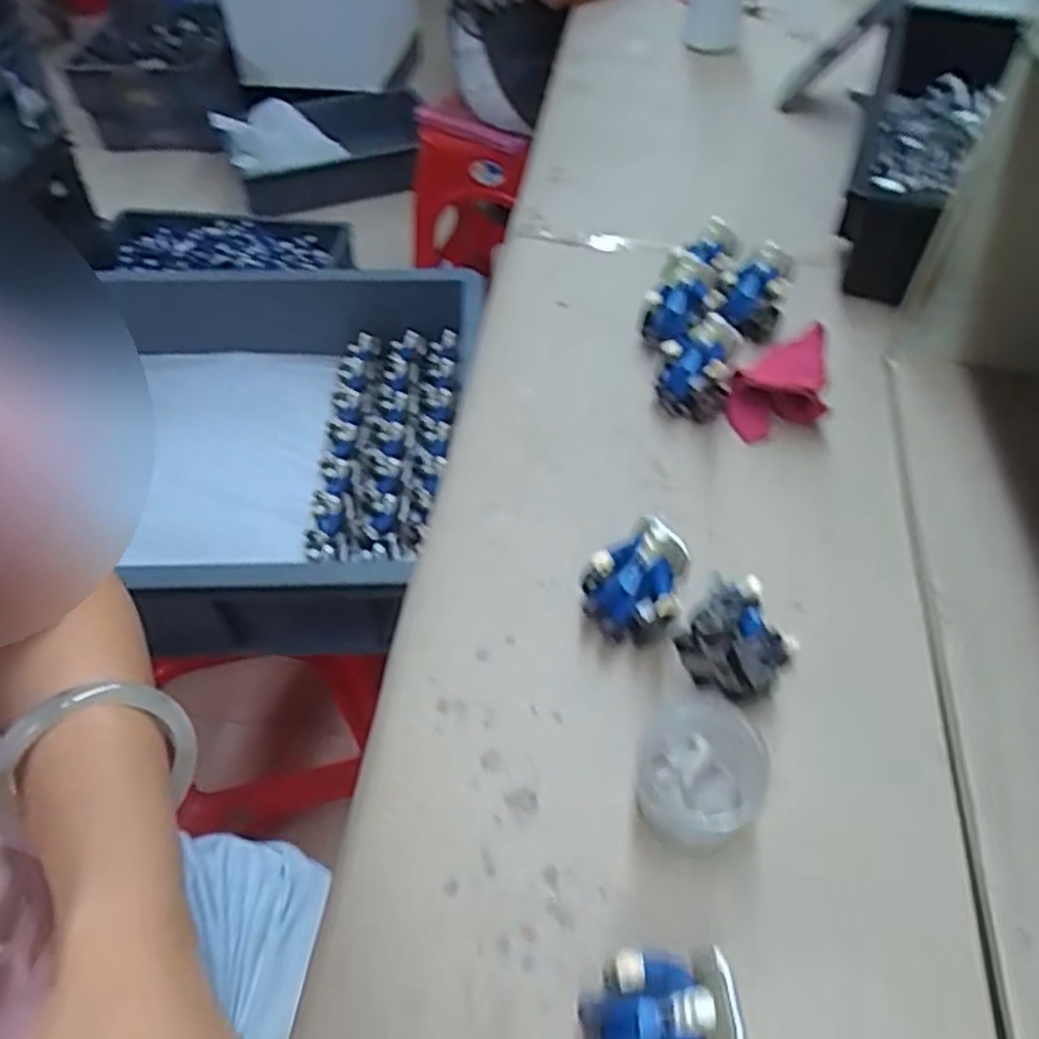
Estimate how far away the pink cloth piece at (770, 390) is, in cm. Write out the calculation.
Edge pixels: (821, 323), (744, 441)
True size ≈ 9.3 cm
Apparent size = √((821 - 744)² + (441 - 323)²) = 141 px
Focal length ≈ 770 px
Depth = focal length × true size / apparent size = 770 × 9.3 / 141 = 50.8 cm
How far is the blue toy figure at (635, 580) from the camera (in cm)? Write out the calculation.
Edge pixels: (643, 517), (642, 644)
True size ≈ 6.4 cm
Apparent size = √((643 - 642)² + (644 - 517)²) = 127 px
Depth = focal length × true size / apparent size = 770 × 6.4 / 127 = 38.8 cm
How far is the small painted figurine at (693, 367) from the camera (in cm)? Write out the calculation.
Edge pixels: (712, 313), (683, 417)
True size ≈ 7.1 cm
Apparent size = √((712 - 683)² + (417 - 313)²) = 108 px
Depth = focal length × true size / apparent size = 770 × 7.1 / 108 = 50.6 cm
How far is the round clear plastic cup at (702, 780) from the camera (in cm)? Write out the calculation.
Edge pixels: (702, 692), (702, 850)
True size ≈ 7.0 cm
Apparent size = 850 - 692 = 158 px
Depth = focal length × true size / apparent size = 770 × 7.0 / 158 = 34.1 cm
